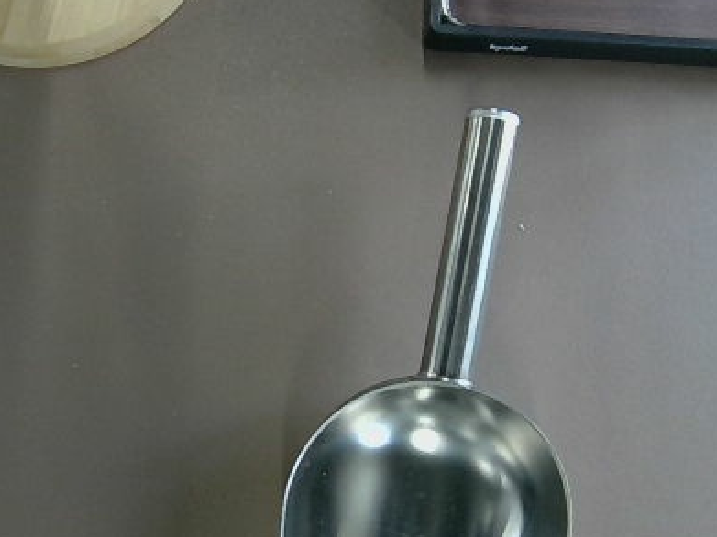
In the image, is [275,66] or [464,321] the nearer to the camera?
[464,321]

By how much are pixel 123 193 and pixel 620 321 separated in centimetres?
20.3

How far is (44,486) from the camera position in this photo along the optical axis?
31.0 cm

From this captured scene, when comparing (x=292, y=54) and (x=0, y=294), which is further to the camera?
(x=292, y=54)

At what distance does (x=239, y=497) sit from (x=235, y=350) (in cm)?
5.5

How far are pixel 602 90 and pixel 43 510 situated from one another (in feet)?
0.907

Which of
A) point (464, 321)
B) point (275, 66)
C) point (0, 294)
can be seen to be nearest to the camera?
point (464, 321)

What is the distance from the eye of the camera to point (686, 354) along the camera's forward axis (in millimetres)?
342

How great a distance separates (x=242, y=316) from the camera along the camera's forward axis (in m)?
0.328

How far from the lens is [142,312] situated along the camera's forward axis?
324 millimetres

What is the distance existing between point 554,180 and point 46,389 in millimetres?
216

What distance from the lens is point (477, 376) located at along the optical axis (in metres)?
0.333

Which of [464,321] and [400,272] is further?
[400,272]

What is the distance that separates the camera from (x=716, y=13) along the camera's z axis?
362mm

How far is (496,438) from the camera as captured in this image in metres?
0.287

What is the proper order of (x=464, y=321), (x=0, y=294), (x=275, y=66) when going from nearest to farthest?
(x=464, y=321), (x=0, y=294), (x=275, y=66)

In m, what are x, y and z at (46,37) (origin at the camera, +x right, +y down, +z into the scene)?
(-0.122, -0.090, 0.327)

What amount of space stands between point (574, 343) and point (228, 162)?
15.5 cm

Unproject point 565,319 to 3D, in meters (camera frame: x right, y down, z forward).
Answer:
(0.082, 0.020, 0.340)

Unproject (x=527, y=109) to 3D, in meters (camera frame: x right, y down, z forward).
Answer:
(0.069, -0.065, 0.352)

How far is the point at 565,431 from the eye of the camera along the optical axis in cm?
33.3

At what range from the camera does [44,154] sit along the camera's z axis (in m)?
0.330

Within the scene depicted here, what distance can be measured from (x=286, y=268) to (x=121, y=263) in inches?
2.53
